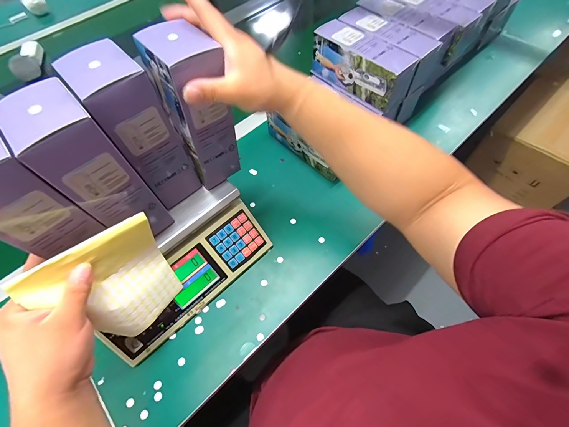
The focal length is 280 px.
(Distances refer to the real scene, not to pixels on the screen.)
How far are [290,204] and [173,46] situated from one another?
0.31 metres

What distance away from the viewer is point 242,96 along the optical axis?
12.05 inches

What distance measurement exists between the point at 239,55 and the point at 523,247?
331mm

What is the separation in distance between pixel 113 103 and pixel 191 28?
12.5cm

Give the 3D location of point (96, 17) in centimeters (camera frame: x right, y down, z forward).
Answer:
(-72.0, -74.7, 106.4)

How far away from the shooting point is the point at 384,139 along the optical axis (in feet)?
1.09

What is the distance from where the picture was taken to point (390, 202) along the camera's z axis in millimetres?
365

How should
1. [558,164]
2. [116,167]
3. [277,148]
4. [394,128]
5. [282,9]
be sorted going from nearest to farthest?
[116,167] < [394,128] < [277,148] < [558,164] < [282,9]

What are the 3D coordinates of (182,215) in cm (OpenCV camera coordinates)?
(-15.5, 0.3, 42.0)

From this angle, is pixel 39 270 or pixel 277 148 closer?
pixel 39 270

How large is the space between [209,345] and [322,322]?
0.778 feet

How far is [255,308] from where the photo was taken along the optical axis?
439 mm

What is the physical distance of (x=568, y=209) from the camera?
1342 millimetres

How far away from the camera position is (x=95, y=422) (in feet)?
0.89

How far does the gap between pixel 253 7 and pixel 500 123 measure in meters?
1.66

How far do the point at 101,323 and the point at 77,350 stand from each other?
55 millimetres

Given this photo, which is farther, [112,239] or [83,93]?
[112,239]

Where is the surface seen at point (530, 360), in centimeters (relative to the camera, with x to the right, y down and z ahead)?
(16.9, 10.1, 19.2)

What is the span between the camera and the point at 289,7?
172.4cm

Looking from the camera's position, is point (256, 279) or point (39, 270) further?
point (256, 279)

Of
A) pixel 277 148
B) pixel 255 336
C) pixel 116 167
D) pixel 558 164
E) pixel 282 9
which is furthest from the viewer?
pixel 282 9

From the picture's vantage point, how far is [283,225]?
1.669 feet

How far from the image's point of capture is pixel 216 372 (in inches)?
15.72
